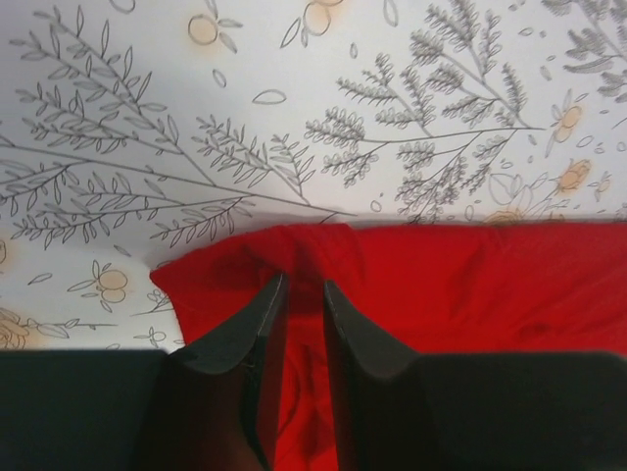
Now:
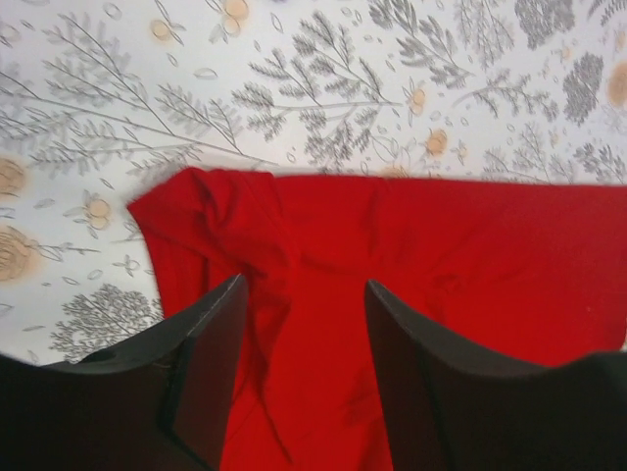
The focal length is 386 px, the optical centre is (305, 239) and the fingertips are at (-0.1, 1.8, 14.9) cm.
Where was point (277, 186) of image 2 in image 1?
[354, 238]
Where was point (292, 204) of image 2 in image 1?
[368, 259]
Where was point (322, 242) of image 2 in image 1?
[397, 304]
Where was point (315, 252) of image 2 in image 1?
[386, 314]
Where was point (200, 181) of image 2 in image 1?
[249, 241]
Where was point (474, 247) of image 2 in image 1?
[577, 295]
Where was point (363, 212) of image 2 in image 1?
[456, 269]
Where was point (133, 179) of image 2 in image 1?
[159, 243]
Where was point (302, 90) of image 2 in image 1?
[409, 116]
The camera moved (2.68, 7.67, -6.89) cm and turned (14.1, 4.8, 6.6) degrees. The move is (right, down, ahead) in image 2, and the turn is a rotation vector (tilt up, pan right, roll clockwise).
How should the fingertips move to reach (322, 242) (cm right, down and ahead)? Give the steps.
Same point in image 1: (397, 304)
Lens distortion: small
Without the rotation = (397, 304) rotated by (-14.1, -4.8, -6.6) degrees = (382, 396)
Parallax in y = 396 - 242 = 154 px
Pixels from centre = 396 - 239 = 157 px
Depth = (focal length * move down - pixels from centre * move ahead) / parallax = (386 * 7.67 - 157 * (-6.89)) / 154 = (2960.62 - (-1081.73)) / 154 = 4042.35 / 154 = 26.2 cm
Right of the camera = (x - centre x) * depth / focal length = (322 - 305) * 26.2 / 386 = 1.2 cm
Down from the camera = (y - centre y) * depth / focal length = (242 - 239) * 26.2 / 386 = 0.2 cm
Offset = (right, down, depth) - fingertips = (1.2, 0.2, 26.2) - (-0.1, 1.8, 14.9) = (1.3, -1.6, 11.3) cm
If I closed now, would that point be between the fingertips? no
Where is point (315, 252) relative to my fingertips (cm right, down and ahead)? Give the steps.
Same point in image 1: (386, 314)
Lens distortion: small
Without the rotation = (386, 314) rotated by (-14.1, -4.8, -6.6) degrees = (372, 409)
Parallax in y = 409 - 252 = 157 px
Pixels from centre = 409 - 239 = 170 px
Depth = (focal length * move down - pixels from centre * move ahead) / parallax = (386 * 7.67 - 170 * (-6.89)) / 157 = (2960.62 - (-1171.3)) / 157 = 4131.92 / 157 = 26.3 cm
Right of the camera = (x - centre x) * depth / focal length = (315 - 305) * 26.3 / 386 = 0.7 cm
Down from the camera = (y - centre y) * depth / focal length = (252 - 239) * 26.3 / 386 = 0.9 cm
Offset = (right, down, depth) - fingertips = (0.7, 0.9, 26.3) - (-0.1, 1.8, 14.9) = (0.8, -0.9, 11.4) cm
If I closed now, would that point be between the fingertips? no
